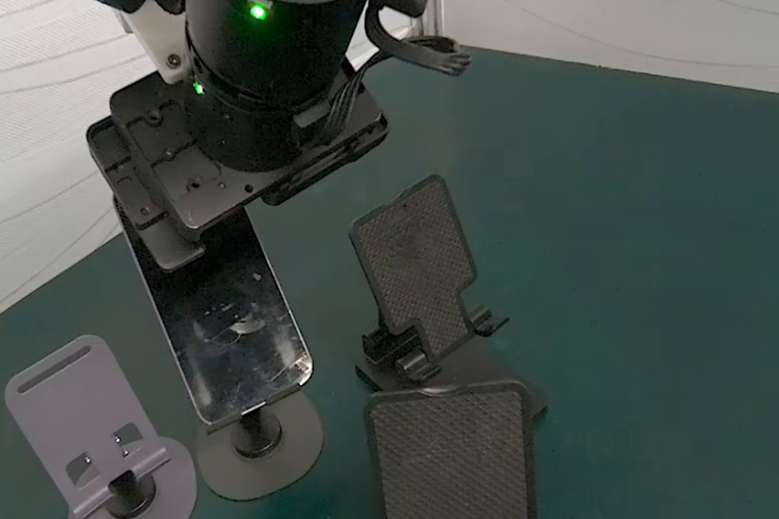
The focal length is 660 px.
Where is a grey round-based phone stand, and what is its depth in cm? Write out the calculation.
Pixel: (254, 458)
Endpoints: (204, 479), (321, 423)
Size in the image = √((321 - 204)² + (479 - 423)²) = 130 px
Physical size ≈ 8.1 cm
Distance = focal length · physical size / size in the image = 660 · 8.1 / 130 = 41.1 cm
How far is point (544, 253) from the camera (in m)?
0.504
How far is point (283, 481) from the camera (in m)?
0.401
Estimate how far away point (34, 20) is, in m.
0.540
